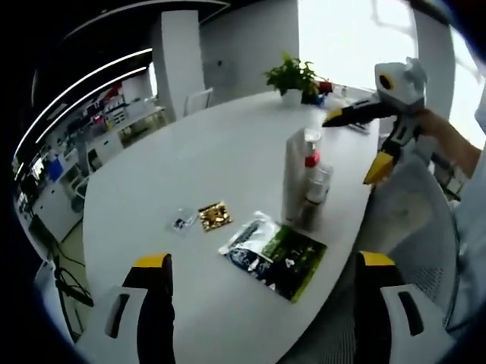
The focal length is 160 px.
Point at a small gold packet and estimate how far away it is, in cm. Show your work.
Location: (216, 214)
Edges: (200, 221), (227, 211)
Apparent size = sqrt((227 - 200)**2 + (221 - 211)**2) = 29 px
Actual size ~ 6.2 cm
Depth = focal length * actual size / apparent size = 160 * 6.2 / 29 = 34.2 cm
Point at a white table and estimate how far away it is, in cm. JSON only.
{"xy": [220, 144], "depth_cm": 58.1}
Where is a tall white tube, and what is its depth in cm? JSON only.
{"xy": [294, 176], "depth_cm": 20.9}
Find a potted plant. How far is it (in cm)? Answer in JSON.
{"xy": [291, 76], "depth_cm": 82.8}
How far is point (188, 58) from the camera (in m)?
1.751
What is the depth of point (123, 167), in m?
0.546
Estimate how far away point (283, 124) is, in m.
0.700
